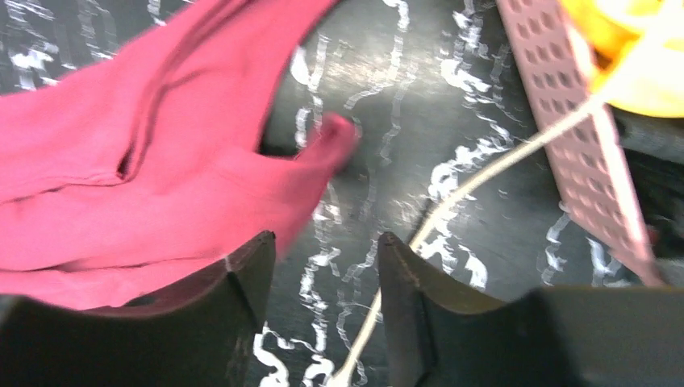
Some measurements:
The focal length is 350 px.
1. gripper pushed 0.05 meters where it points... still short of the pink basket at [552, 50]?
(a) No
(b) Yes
b
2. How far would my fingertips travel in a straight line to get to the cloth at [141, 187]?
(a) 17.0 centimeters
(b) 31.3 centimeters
a
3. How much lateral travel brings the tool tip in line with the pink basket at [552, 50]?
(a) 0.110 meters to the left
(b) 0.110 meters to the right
b
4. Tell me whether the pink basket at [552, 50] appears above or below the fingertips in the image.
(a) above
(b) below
a
